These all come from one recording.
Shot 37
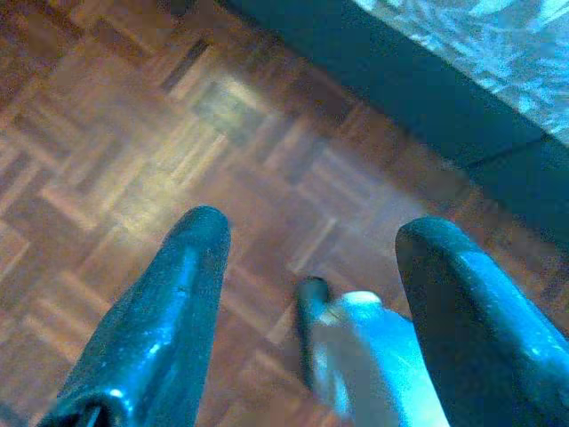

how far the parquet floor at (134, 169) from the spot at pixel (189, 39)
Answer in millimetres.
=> Measured point to point, the parquet floor at (134, 169) and the spot at pixel (189, 39) are 279 millimeters apart.
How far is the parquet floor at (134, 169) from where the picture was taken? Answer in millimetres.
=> Looking through the camera, the parquet floor at (134, 169) is about 684 millimeters away.
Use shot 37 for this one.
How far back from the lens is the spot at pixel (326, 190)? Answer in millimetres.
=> The range from the camera to the spot at pixel (326, 190) is 686 millimeters.
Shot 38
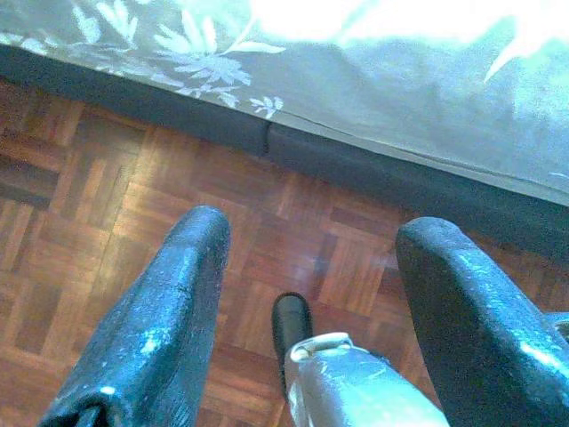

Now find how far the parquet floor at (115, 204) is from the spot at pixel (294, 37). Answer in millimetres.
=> The vector from the spot at pixel (294, 37) to the parquet floor at (115, 204) has a length of 540 millimeters.
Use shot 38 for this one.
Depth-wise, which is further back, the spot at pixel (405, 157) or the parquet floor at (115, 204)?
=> Between the spot at pixel (405, 157) and the parquet floor at (115, 204), the object deeper in the scene is the parquet floor at (115, 204).
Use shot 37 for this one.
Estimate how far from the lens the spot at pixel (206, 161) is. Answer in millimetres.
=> From where the picture was taken, the spot at pixel (206, 161) is about 685 millimeters away.
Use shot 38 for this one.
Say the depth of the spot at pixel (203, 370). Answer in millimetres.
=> The depth at the spot at pixel (203, 370) is 73 millimeters.
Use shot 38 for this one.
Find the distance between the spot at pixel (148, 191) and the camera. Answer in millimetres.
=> The distance between the lens and the spot at pixel (148, 191) is 682 millimeters.
